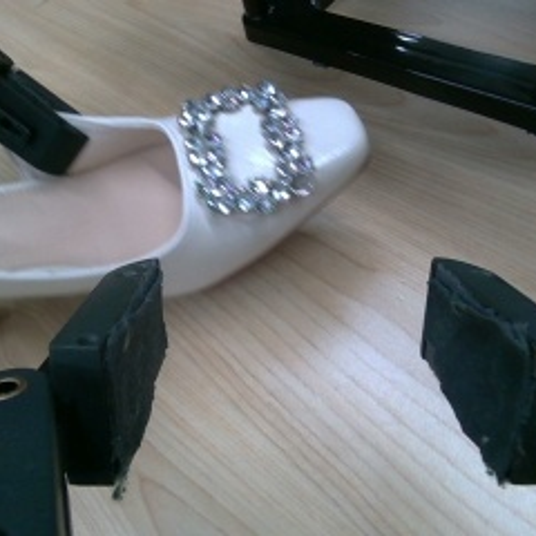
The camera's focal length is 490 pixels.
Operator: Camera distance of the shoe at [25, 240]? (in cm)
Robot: Somewhere near 18.9cm.
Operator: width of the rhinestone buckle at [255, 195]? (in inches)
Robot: Approximately 1.7in.
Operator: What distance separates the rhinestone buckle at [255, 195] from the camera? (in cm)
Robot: 17.0cm.
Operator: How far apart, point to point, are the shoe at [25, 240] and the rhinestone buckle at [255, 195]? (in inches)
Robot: Roughly 3.7in in a straight line.
